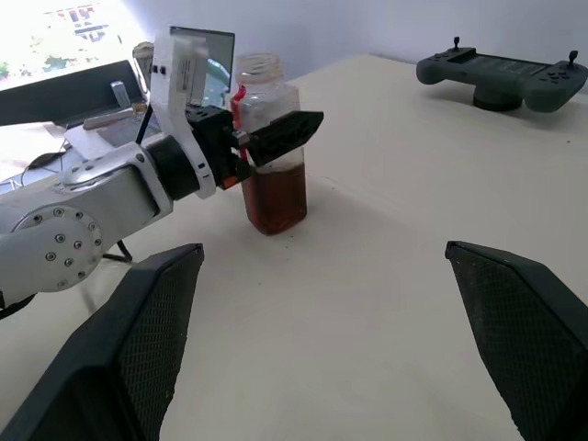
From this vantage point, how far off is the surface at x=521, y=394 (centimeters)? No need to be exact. 7 cm
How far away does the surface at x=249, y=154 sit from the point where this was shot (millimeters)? 312 mm
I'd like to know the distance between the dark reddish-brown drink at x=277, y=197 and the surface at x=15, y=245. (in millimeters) 207 mm
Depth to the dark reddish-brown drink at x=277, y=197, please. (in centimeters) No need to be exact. 35 cm
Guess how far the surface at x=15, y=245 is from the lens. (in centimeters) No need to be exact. 22 cm
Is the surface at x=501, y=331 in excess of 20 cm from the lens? no
